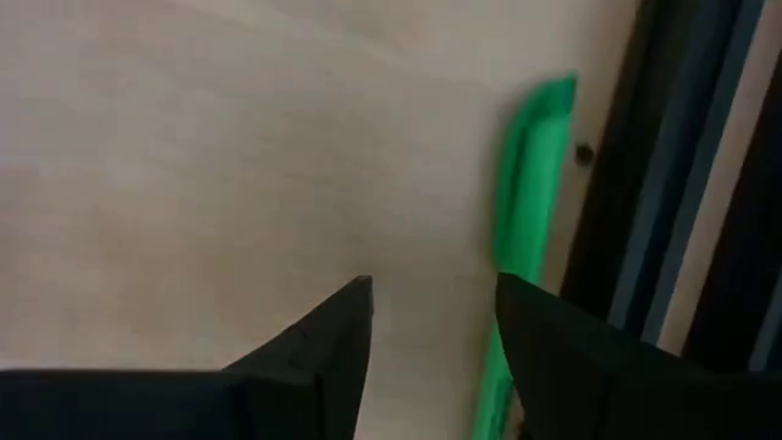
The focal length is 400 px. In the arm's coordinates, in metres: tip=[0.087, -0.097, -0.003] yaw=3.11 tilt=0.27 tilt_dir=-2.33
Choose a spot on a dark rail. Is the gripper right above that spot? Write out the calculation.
Dark rail: at (684, 183)
Going straight down, the gripper lands at: (426, 282)
Error right in the image ≈ 0.065 m
Error up in the image ≈ 0.029 m
Image right, in the arm's axes = (cos(yaw), sin(yaw)) = (cos(3.11), sin(3.11)) = (-1.000, 0.032)
Image up, in the arm's axes = (-sin(yaw), cos(yaw)) = (-0.032, -1.000)
Move = error right · image right + error up · image up = 0.065 · (-1.000, 0.032) + 0.029 · (-0.032, -1.000) = (-0.066, -0.027) m
Goal = tip + move = (0.087, -0.097) + (-0.066, -0.027) = (0.021, -0.124) m
Length of the move = √((-0.066)² + (-0.027)²) = 0.071 m
Lined up (within 0.02 m)? 0.071 ≥ 0.02, so no
